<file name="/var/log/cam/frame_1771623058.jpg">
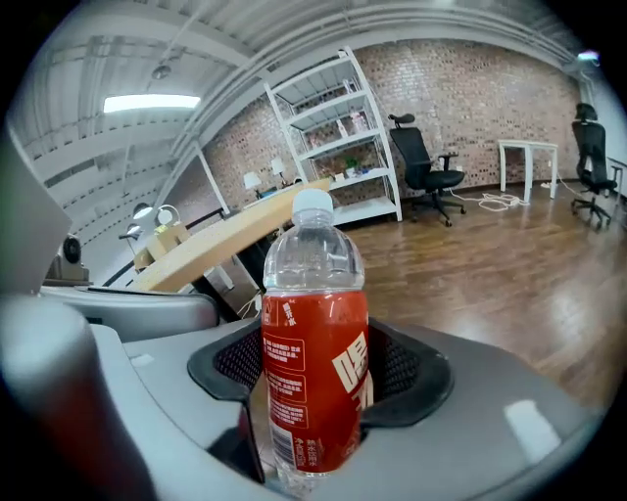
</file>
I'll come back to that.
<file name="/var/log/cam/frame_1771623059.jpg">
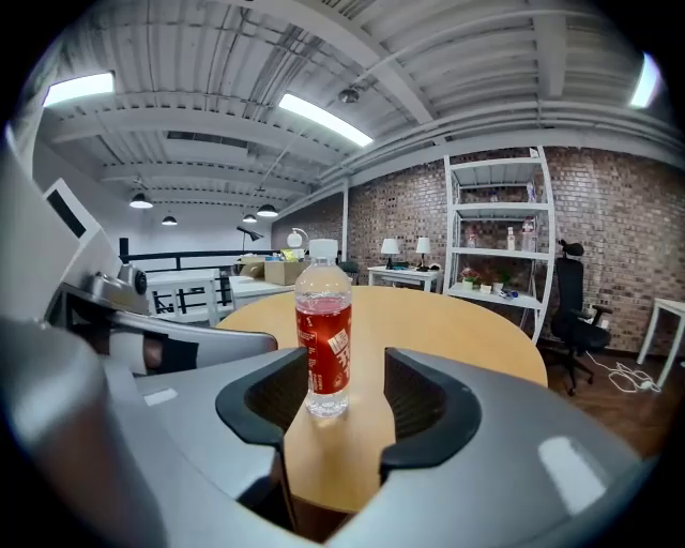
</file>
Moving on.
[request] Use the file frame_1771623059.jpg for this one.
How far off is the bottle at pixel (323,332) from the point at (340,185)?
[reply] Roughly 13.0 feet in a straight line.
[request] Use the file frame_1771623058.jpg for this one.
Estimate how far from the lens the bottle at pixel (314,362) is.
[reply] It's about 0.2 feet away.
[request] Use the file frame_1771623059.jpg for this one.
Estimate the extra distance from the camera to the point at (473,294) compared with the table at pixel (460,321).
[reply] The point at (473,294) is 2.8 feet farther back.
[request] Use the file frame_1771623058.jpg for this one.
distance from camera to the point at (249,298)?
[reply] Maybe 4.3 feet.
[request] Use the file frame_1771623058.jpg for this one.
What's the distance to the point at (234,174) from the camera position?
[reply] Close to 8.5 feet.
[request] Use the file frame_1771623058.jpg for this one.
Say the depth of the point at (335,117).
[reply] The point at (335,117) sits about 5.4 feet away.
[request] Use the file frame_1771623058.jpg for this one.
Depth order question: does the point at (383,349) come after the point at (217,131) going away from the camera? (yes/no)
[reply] no
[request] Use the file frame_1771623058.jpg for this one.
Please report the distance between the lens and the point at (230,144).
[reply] It's 7.4 feet away.
